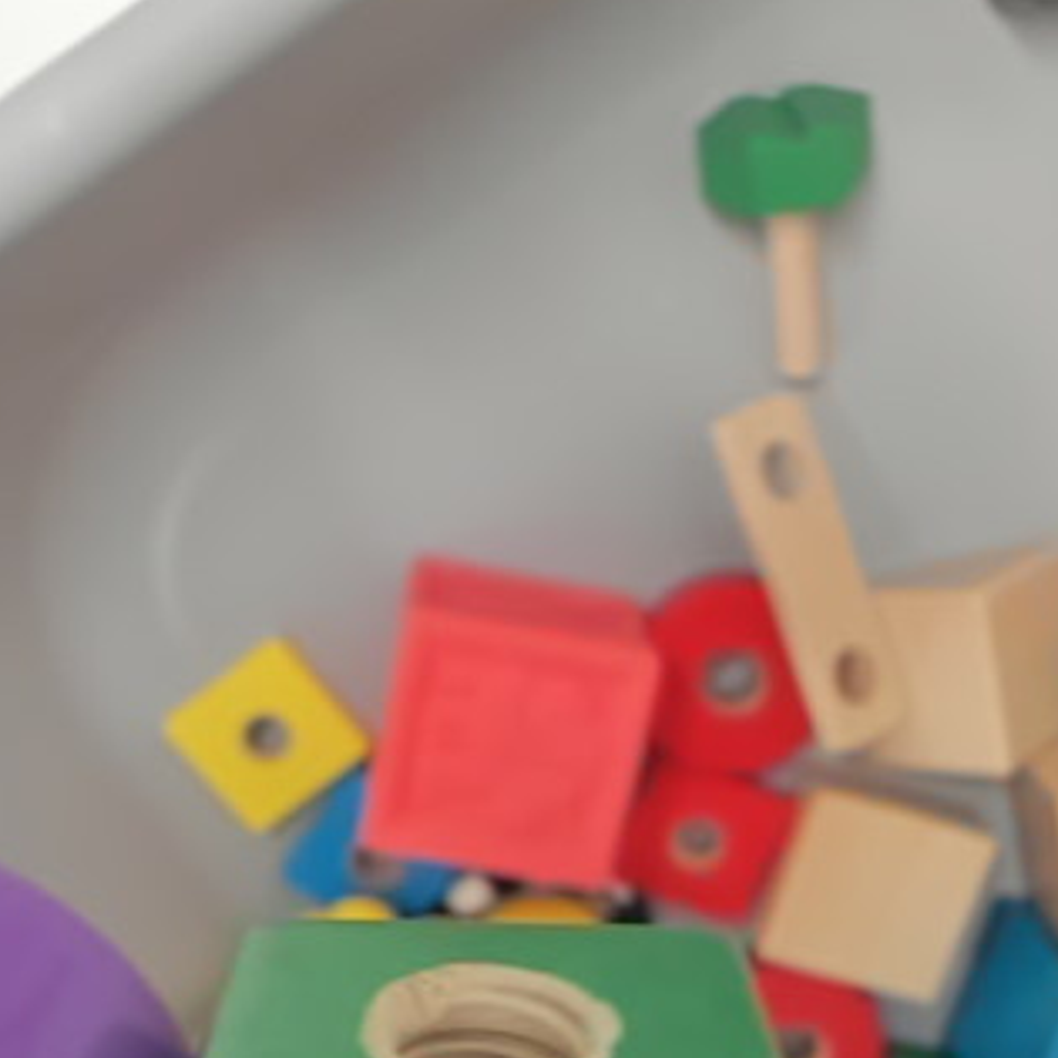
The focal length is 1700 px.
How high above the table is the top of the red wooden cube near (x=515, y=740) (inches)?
2.0
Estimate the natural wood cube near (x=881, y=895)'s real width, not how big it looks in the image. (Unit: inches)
1.8
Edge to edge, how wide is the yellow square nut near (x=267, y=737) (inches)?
1.4
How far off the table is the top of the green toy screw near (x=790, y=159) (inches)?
1.2
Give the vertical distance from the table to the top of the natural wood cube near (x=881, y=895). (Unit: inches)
0.7
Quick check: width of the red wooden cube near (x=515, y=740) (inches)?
2.1
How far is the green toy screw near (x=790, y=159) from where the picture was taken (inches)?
13.7
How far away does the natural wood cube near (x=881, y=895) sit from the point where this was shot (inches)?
16.0
